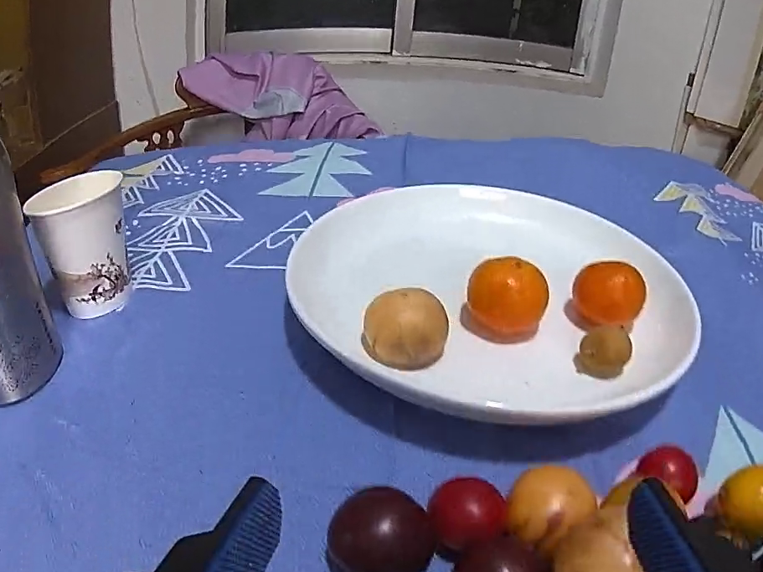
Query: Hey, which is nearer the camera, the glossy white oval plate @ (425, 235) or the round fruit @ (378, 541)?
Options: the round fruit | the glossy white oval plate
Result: the round fruit
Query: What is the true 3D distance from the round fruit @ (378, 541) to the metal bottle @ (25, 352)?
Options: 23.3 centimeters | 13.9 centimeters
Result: 23.3 centimeters
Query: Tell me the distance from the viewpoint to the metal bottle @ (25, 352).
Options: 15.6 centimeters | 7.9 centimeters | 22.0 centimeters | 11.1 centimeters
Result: 22.0 centimeters
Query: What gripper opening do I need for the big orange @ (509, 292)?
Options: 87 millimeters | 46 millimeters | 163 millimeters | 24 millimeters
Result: 46 millimeters
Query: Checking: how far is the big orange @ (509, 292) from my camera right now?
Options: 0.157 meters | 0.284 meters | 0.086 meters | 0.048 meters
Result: 0.284 meters
